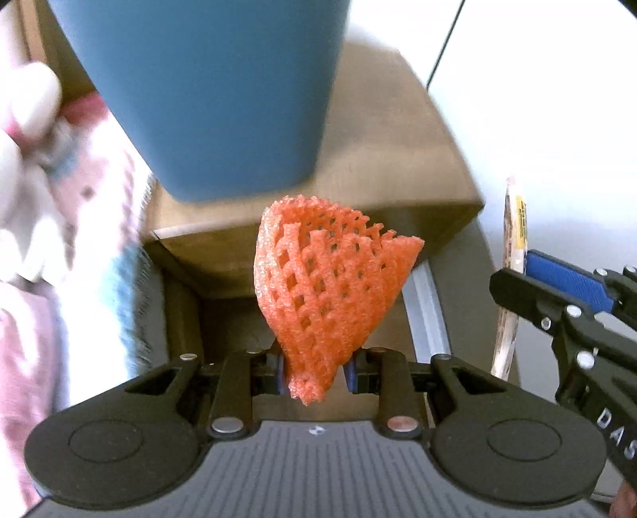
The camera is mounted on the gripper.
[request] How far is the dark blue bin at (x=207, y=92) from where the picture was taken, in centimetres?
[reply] 18.3 cm.
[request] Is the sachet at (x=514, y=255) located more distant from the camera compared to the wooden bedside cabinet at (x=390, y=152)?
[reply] No.
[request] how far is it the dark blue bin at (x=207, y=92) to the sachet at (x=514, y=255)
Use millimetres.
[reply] 230 mm.
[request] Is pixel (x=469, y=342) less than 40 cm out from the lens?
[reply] No.
